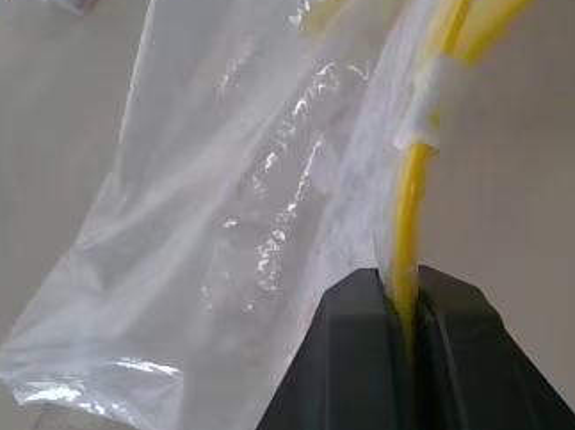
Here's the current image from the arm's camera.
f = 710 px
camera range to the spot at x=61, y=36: 53 cm
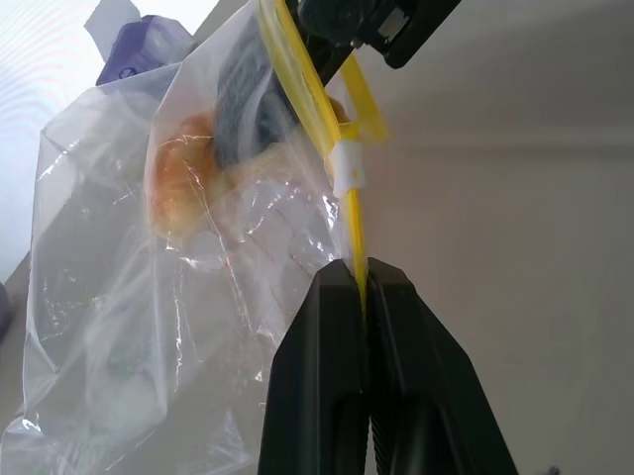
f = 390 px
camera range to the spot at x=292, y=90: 11 cm
